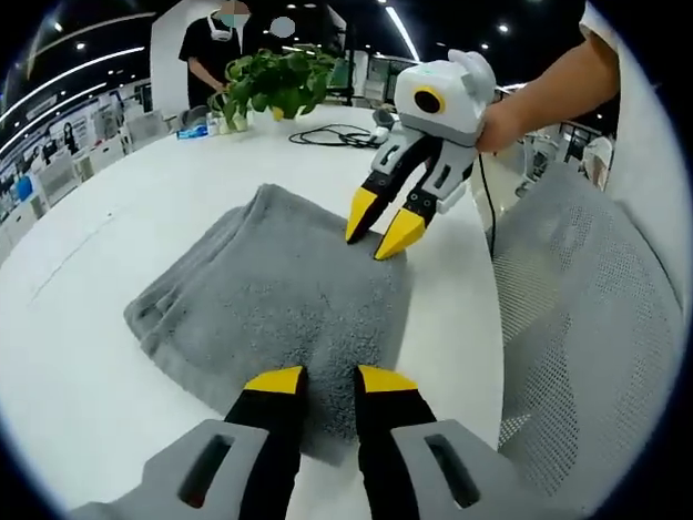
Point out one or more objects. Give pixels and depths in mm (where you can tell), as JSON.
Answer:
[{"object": "gray towel", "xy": [275, 297], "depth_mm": 148}, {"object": "black cable", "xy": [342, 136]}, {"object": "green potted plant", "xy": [275, 87], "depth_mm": 488}, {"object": "gray mesh chair", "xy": [569, 325]}, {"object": "white table", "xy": [92, 269]}]

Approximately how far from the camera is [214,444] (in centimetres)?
4.4

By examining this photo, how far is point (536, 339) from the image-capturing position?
0.506 ft

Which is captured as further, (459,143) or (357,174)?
(357,174)

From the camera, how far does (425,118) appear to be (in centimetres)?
18.0

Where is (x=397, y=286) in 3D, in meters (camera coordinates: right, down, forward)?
(0.040, 0.021, 0.179)

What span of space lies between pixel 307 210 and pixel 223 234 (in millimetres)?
82

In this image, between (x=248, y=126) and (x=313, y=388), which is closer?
(x=313, y=388)

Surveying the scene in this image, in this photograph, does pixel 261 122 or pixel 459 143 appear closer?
pixel 459 143

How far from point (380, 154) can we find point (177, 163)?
1.713ft

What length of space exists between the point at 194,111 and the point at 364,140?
63.4 centimetres

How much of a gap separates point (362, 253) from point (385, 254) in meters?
0.02

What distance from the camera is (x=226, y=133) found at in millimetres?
633

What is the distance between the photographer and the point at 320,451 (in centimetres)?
9.8

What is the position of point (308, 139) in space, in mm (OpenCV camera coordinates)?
(-102, -330, 576)

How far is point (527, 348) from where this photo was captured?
156 mm

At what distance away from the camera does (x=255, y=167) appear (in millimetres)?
399

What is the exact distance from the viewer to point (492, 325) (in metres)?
0.19
